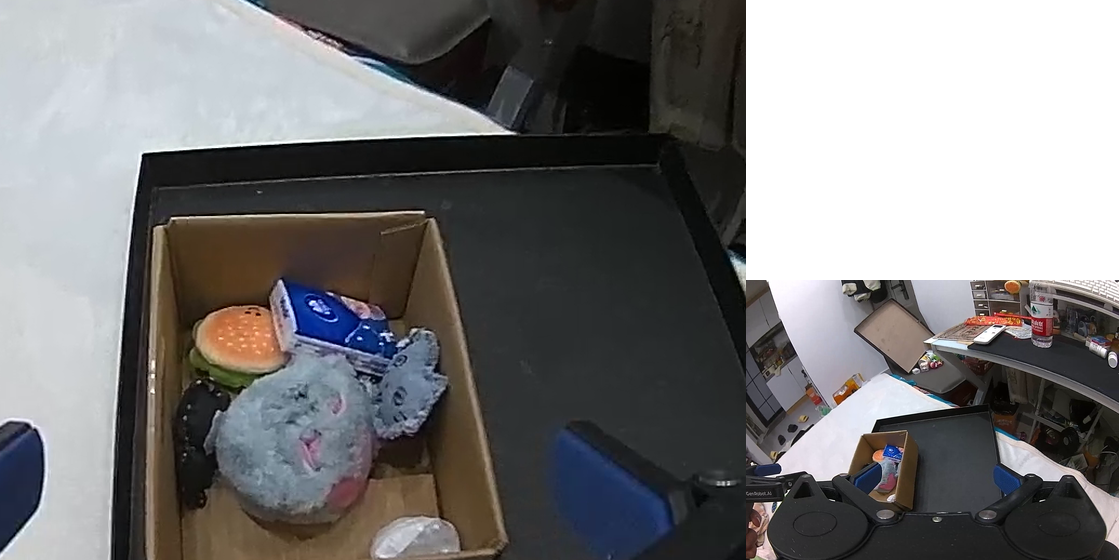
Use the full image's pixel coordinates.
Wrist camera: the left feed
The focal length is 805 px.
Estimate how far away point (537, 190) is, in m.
0.585
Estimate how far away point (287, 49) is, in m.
0.699
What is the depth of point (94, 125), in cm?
64.4
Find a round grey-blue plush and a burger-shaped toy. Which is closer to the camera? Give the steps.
Round grey-blue plush: at (301, 437), depth ≈ 38.9 cm
Burger-shaped toy: at (241, 345), depth ≈ 44.8 cm
Depths: 38.9 < 44.8
Closer to the camera: round grey-blue plush
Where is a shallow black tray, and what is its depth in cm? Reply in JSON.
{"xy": [614, 296], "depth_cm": 52.4}
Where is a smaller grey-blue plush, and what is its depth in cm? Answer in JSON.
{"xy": [409, 393], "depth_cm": 40.5}
